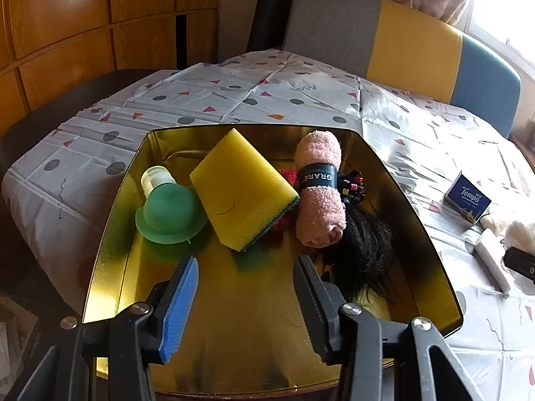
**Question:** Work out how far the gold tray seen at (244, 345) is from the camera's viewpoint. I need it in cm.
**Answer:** About 16.7 centimetres from the camera.

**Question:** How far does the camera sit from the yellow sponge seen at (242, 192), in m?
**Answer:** Maybe 0.198 metres.

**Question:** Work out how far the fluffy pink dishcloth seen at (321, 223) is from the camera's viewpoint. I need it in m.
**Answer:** Somewhere near 0.202 metres.

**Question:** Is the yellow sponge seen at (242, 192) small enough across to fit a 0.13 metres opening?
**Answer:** yes

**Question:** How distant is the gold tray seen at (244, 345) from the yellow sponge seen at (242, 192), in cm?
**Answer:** Around 12.3 centimetres, point to point.

